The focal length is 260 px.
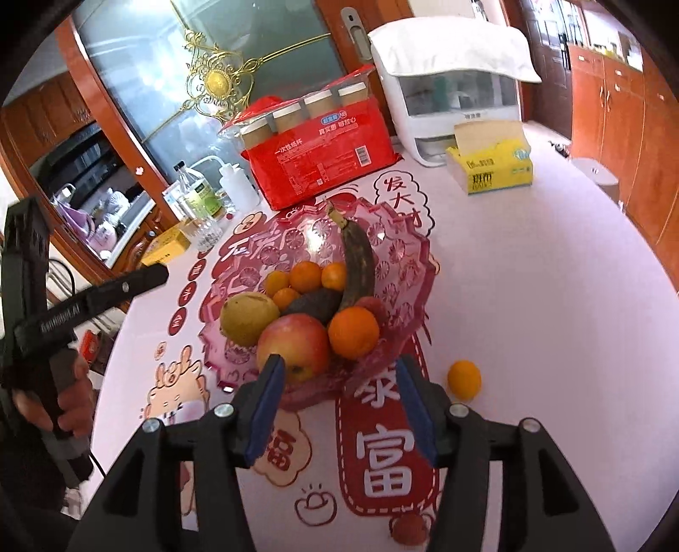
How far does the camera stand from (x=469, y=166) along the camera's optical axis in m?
0.333

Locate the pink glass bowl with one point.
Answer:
[408,263]

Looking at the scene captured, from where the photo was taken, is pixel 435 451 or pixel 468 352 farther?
pixel 468 352

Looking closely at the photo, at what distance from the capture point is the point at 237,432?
0.072 metres

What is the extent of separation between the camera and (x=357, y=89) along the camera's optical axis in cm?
37.9

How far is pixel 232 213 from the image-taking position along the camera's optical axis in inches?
24.30

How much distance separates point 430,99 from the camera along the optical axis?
0.333m

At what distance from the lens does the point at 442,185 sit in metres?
0.404

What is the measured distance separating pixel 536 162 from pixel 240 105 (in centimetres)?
68.7

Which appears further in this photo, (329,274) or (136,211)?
(136,211)

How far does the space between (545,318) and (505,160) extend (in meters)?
0.258

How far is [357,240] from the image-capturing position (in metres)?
0.280

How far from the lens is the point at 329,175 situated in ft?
1.571

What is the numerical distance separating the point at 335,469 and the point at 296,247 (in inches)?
11.45

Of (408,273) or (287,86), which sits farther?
(287,86)

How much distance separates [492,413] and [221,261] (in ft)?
1.710

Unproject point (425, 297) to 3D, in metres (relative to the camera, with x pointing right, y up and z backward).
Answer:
(0.072, -0.005, -0.212)

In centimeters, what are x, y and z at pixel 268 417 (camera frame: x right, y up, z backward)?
(-2.7, -4.8, -8.8)
